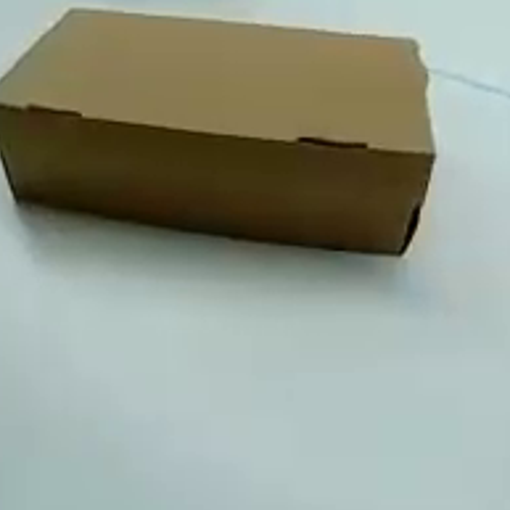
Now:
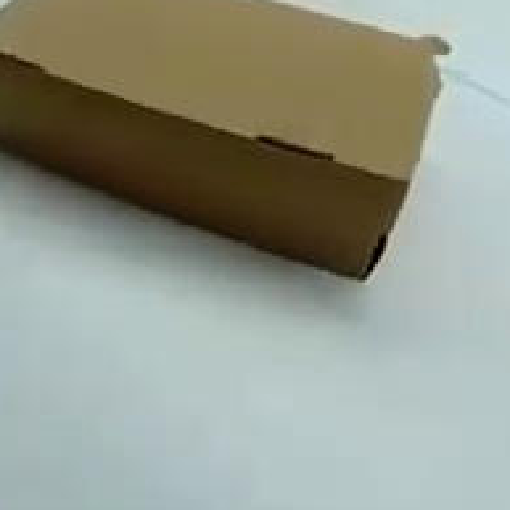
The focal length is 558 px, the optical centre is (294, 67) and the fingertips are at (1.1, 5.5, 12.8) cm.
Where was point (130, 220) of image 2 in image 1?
[165, 242]
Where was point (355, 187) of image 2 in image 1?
[387, 170]
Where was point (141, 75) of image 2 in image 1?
[169, 104]
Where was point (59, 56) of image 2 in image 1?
[86, 100]
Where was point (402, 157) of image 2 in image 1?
[422, 138]
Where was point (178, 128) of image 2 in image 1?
[216, 145]
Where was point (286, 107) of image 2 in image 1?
[307, 112]
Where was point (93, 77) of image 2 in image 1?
[127, 114]
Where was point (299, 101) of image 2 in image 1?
[317, 105]
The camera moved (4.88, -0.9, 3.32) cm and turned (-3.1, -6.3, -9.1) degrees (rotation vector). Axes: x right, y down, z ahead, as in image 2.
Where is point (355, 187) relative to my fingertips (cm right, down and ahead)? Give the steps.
In image 1: (387, 170)
Lens distortion: small
With the camera's turn undone = (387, 170) rotated by (3.1, 6.3, 9.1) degrees = (435, 160)
Parallax in x = 435 - 355 = 80 px
Pixels from centre = 435 - 294 = 141 px
Depth = (focal length · move right - pixels from centre · move ahead) / parallax = (558 · 4.88 - 141 · 3.32) / 80 = (2723.04 - 468.12) / 80 = 2254.92 / 80 = 28.2 cm
Right of the camera ≈ 3.1 cm
Down from the camera ≈ 6.2 cm
Offset = (right, down, depth) - fingertips = (3.1, 6.2, 28.2) - (1.1, 5.5, 12.8) = (2.0, 0.7, 15.4) cm
Between the fingers? no
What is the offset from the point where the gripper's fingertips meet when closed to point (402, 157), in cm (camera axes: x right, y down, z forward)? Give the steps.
In image 1: (422, 138)
Lens distortion: small
With the camera's turn undone = (422, 138) rotated by (3.1, 6.3, 9.1) degrees = (476, 134)
Parallax in x = 476 - 402 = 74 px
Pixels from centre = 476 - 294 = 182 px
Depth = (focal length · move right - pixels from centre · move ahead) / parallax = (558 · 4.88 - 182 · 3.32) / 74 = (2723.04 - 604.24) / 74 = 2118.8 / 74 = 28.6 cm
Right of the camera ≈ 5.7 cm
Down from the camera ≈ 4.7 cm
Offset = (right, down, depth) - fingertips = (5.7, 4.7, 28.6) - (1.1, 5.5, 12.8) = (4.6, -0.8, 15.8) cm
Between the fingers? no
